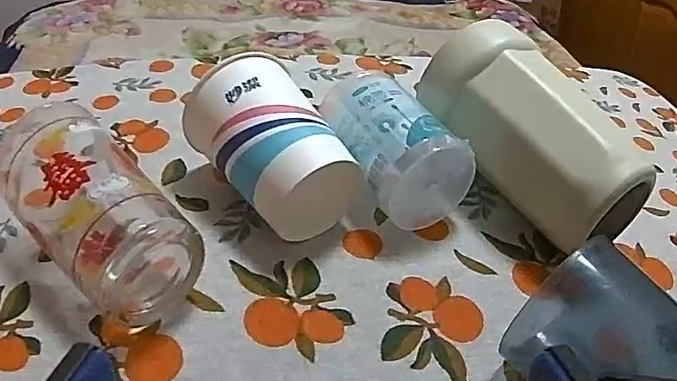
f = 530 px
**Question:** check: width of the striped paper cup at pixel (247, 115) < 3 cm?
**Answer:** No.

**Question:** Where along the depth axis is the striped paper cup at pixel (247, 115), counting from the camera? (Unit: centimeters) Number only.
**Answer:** 25.9

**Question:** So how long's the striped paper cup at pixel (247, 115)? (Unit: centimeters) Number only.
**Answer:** 10.3

